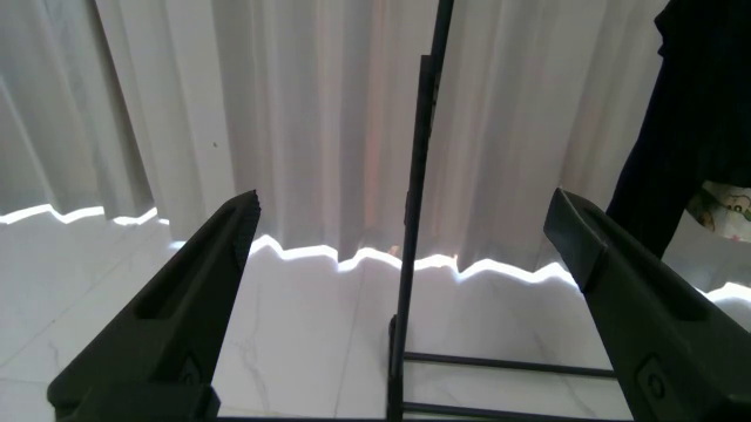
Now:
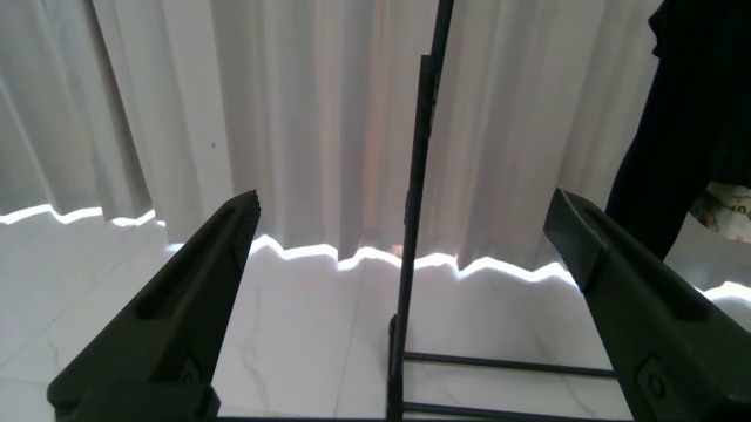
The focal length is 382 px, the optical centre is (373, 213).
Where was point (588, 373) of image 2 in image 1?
[588, 373]
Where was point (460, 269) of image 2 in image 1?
[460, 270]
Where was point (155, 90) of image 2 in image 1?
[156, 90]
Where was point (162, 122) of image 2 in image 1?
[163, 122]
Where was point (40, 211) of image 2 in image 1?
[40, 211]
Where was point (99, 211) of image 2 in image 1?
[100, 210]
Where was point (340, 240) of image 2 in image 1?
[340, 241]
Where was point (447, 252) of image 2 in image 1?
[447, 254]
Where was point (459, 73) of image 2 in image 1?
[459, 73]
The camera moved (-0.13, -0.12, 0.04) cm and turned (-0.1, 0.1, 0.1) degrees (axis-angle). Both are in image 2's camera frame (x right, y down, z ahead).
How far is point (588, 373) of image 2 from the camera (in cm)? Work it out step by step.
In image 1: (588, 373)
Lens distortion: small
With the camera's turn undone = (588, 373) rotated by (0.1, -0.1, -0.1) degrees = (587, 372)
Shift in x = 587 − 588 = -1 px, too small to triangulate
Estimated depth ≈ 94.8 cm
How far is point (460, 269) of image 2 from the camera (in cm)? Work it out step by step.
In image 1: (460, 270)
Lens distortion: small
With the camera's turn undone = (460, 270) rotated by (0.1, -0.1, -0.1) degrees = (459, 269)
Shift in x = 459 − 460 = -1 px, too small to triangulate
Estimated depth ≈ 126.4 cm
